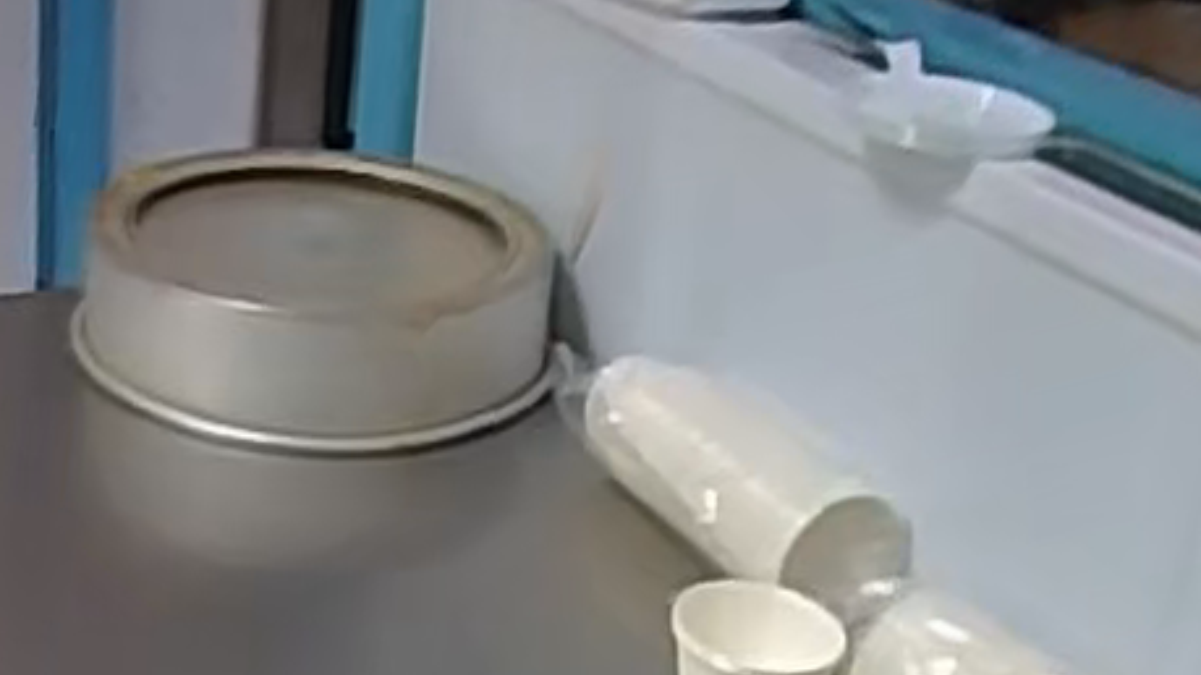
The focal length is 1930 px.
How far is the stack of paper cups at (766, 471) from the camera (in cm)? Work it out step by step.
Endpoints: (604, 363), (874, 596)
Actual span: about 16.2 cm
Span in the image = sqrt((874 - 604)^2 + (596 - 363)^2) = 357 px
Distance = focal length * actual span / span in the image = 1930 * 16.2 / 357 = 87.6 cm
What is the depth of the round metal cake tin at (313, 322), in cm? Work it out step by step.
Endpoints: (73, 310), (551, 307)
Actual span: about 26.1 cm
Span in the image = sqrt((551 - 73)^2 + (310 - 307)^2) = 478 px
Distance = focal length * actual span / span in the image = 1930 * 26.1 / 478 = 105.4 cm
